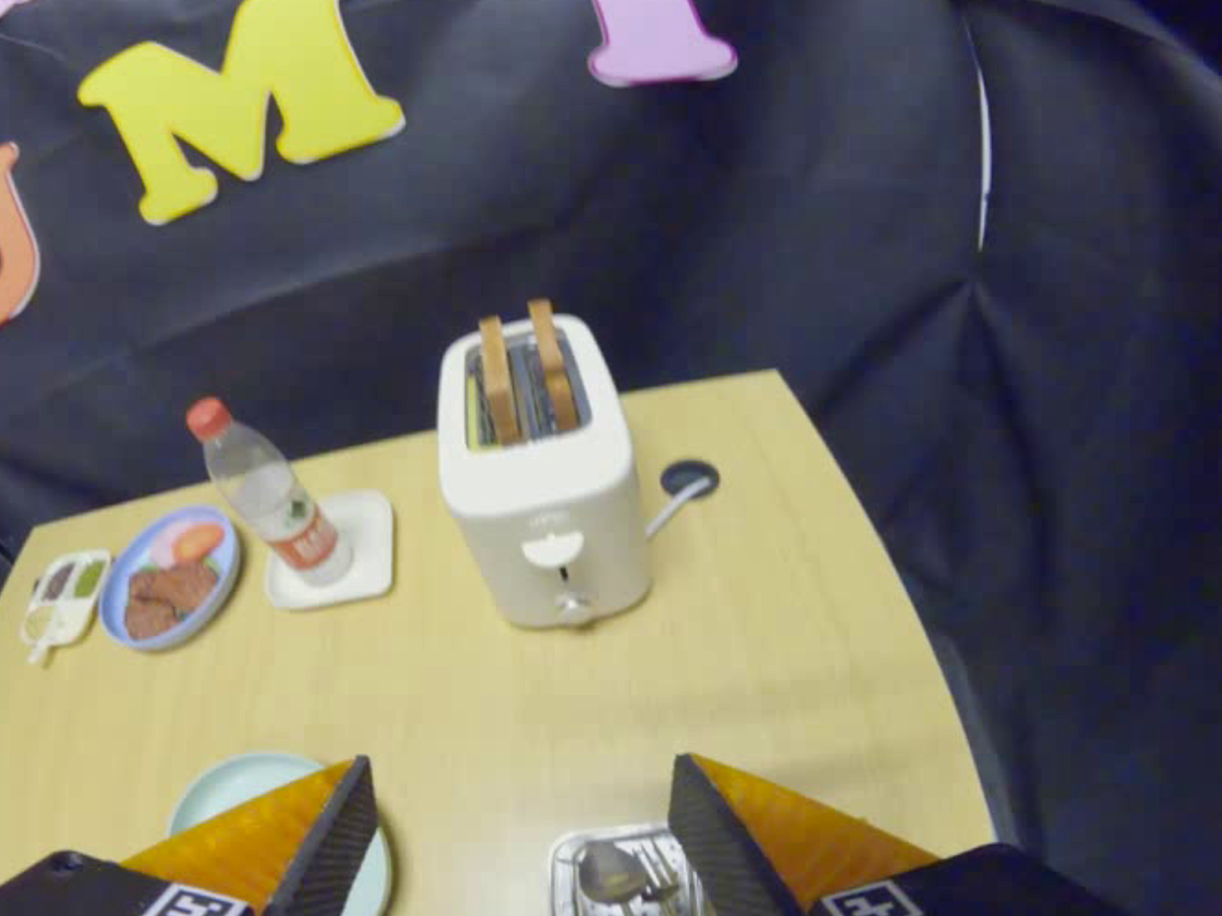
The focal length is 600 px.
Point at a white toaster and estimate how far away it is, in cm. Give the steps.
Pixel: (548, 487)
Endpoints: (444, 500), (631, 441)
Apparent size = √((631 − 444)² + (500 − 441)²) = 196 px
Physical size ≈ 12.0 cm
Distance = focal length × physical size ÷ apparent size = 600 × 12.0 ÷ 196 = 36.7 cm
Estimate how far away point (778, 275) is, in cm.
63.0
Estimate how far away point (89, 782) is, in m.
0.410
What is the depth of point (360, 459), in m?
0.665
